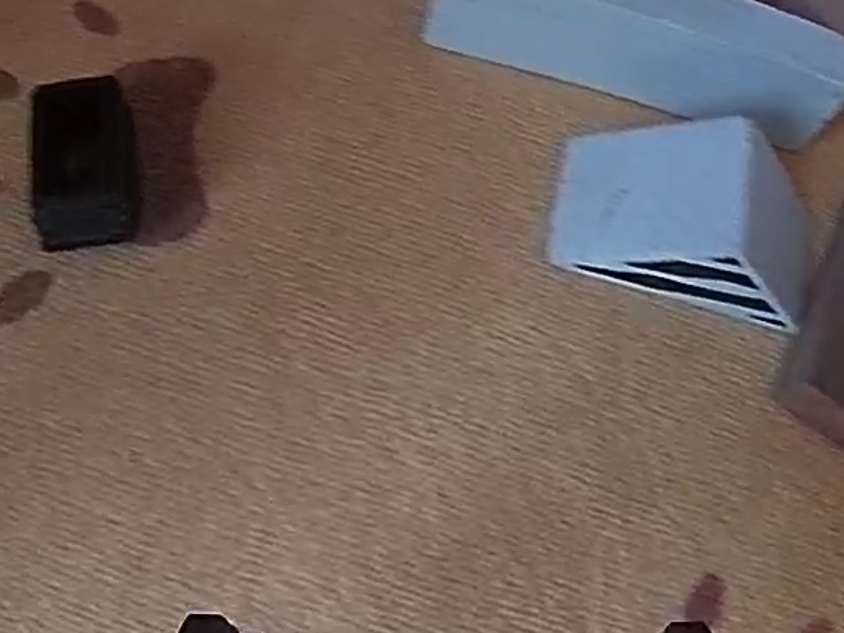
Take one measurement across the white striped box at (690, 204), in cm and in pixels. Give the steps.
Real size ≈ 5.5 cm
Opposite edges: (559, 169), (810, 237)
Size in the image = sqrt((810 - 559)^2 + (237 - 169)^2) = 260 px
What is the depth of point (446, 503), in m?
0.178
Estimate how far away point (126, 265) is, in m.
0.179
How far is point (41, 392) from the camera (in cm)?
17.0
